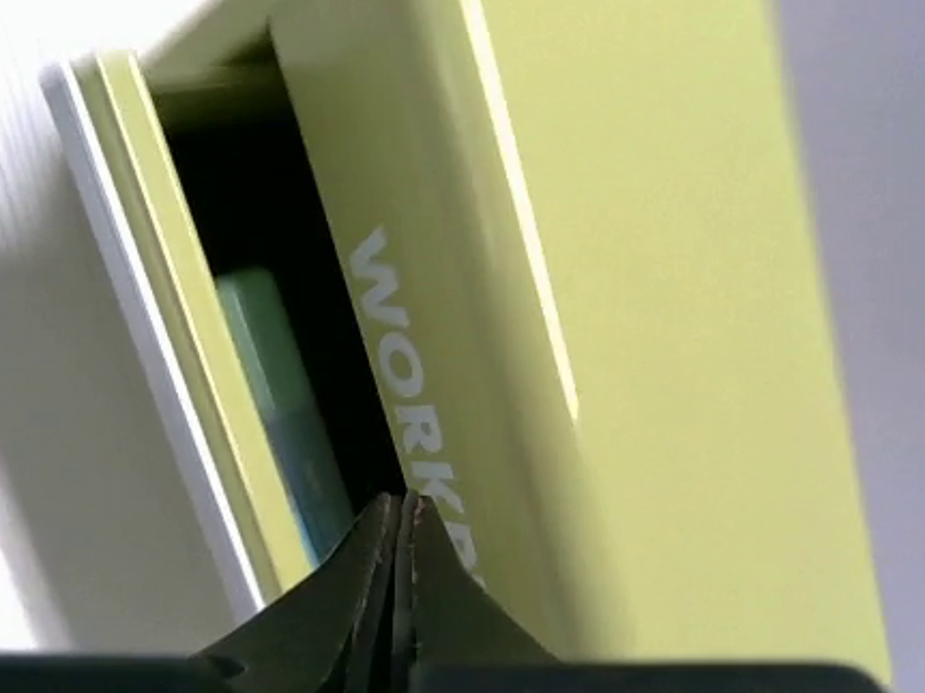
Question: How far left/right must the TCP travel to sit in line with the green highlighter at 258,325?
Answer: left by 0.050 m

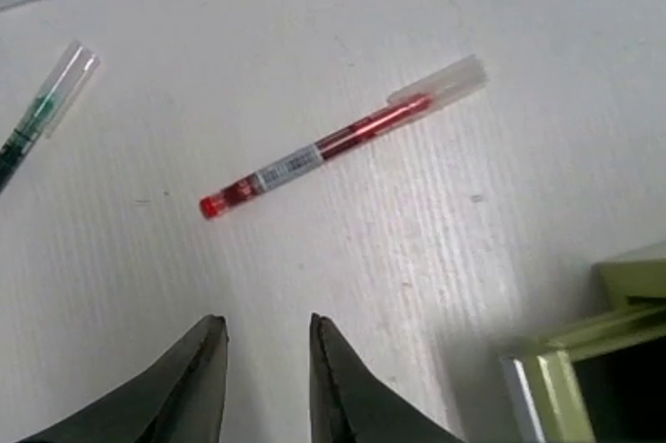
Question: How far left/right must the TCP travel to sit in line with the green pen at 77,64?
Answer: left by 0.096 m

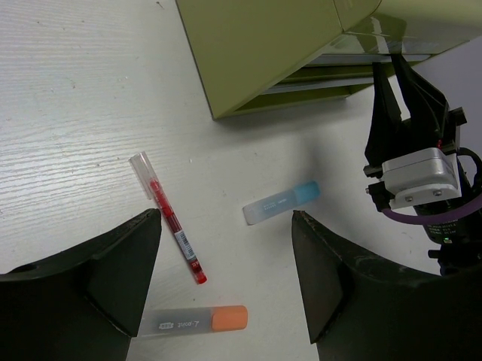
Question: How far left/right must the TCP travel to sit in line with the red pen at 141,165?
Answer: left by 0.085 m

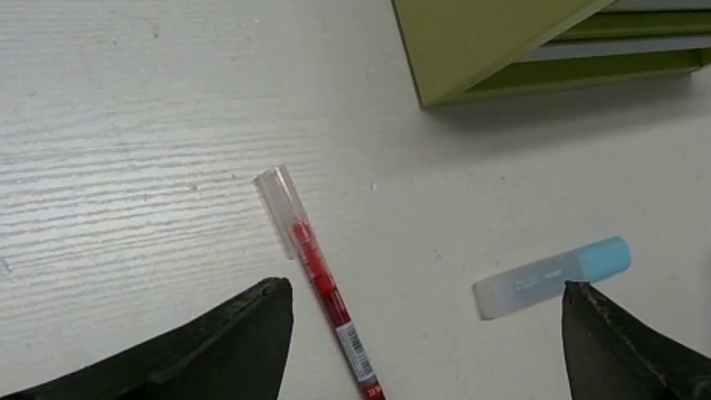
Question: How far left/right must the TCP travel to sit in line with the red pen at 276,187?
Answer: left by 0.078 m

